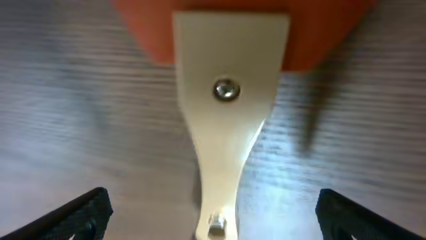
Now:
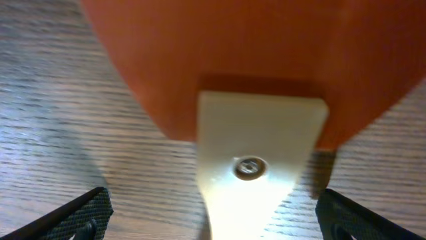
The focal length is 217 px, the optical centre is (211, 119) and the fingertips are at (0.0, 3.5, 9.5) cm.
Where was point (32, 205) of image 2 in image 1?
[50, 147]
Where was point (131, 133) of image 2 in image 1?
[128, 71]
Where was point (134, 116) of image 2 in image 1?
[130, 53]
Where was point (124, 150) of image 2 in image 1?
[122, 89]
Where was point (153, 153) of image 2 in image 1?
[148, 91]
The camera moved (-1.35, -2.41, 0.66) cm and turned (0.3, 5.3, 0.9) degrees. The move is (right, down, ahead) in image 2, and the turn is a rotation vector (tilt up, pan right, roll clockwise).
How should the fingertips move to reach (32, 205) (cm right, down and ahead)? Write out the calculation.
Same point in image 1: (50, 147)
Lens distortion: small
With the camera's turn undone = (50, 147) rotated by (-0.3, -5.3, -0.9) degrees = (17, 153)
Disparity in y = 153 - 205 = -52 px
Pixels from centre = 153 - 119 = 34 px
Depth = (focal length × move down - pixels from centre × move ahead) / disparity = (217 × (-2.41) - 34 × 0.66) / (-52) = (-522.97 - 22.44) / (-52) = -545.41 / (-52) = 10.5 cm
Right of the camera = (x - centre x) × depth / focal length = (32 - 211) × 10.5 / 217 = -8.7 cm
Down from the camera = (y - centre y) × depth / focal length = (205 - 119) × 10.5 / 217 = 4.2 cm
From the fingertips = (right, down, depth) - fingertips = (-8.7, 4.2, 10.5) - (0.0, 3.5, 9.5) = (-8.7, 0.7, 1.0) cm
Between the fingers? no
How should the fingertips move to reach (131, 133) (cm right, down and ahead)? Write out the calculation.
Same point in image 1: (128, 71)
Lens distortion: small
With the camera's turn undone = (128, 71) rotated by (-0.3, -5.3, -0.9) degrees = (103, 72)
Disparity in y = 72 - 133 = -61 px
Pixels from centre = 72 - 119 = -47 px
Depth = (focal length × move down - pixels from centre × move ahead) / disparity = (217 × (-2.41) - (-47) × 0.66) / (-61) = (-522.97 - (-31.02)) / (-61) = -491.95 / (-61) = 8.1 cm
Right of the camera = (x - centre x) × depth / focal length = (131 - 211) × 8.1 / 217 = -3.0 cm
Down from the camera = (y - centre y) × depth / focal length = (133 - 119) × 8.1 / 217 = 0.5 cm
From the fingertips = (right, down, depth) - fingertips = (-3.0, 0.5, 8.1) - (0.0, 3.5, 9.5) = (-3.0, -3.0, -1.4) cm
Between the fingers? no
